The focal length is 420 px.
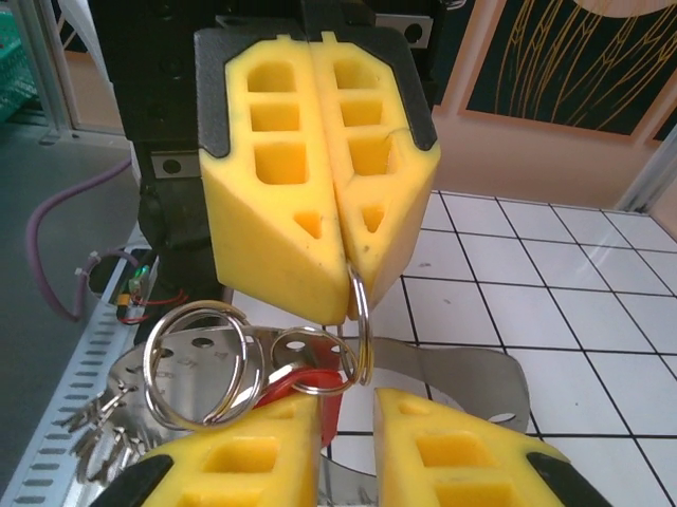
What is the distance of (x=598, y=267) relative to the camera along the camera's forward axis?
0.60 m

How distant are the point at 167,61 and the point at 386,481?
0.380 ft

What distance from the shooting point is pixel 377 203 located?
0.08m

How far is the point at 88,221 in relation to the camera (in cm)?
49.9

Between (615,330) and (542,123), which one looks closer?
(615,330)

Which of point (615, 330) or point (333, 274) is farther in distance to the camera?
point (615, 330)

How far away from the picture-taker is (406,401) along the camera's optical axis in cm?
8.1

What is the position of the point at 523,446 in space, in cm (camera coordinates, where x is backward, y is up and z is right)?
(-6.5, -2.9, 2.9)

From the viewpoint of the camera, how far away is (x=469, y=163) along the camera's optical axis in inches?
28.78

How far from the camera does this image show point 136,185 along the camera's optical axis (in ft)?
1.85

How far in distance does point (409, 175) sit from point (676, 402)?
0.53m

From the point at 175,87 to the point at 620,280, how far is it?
0.65 meters

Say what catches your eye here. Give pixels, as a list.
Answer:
- larger silver ring [196, 364]
- red key [329, 409]
- keyring [363, 319]

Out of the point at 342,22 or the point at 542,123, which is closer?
the point at 342,22

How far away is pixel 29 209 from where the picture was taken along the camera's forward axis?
1.626 ft

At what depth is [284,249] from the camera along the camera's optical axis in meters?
0.08

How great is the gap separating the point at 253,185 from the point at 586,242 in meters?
0.70

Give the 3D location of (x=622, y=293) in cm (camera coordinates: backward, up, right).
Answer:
(-56.6, -4.8, 38.9)
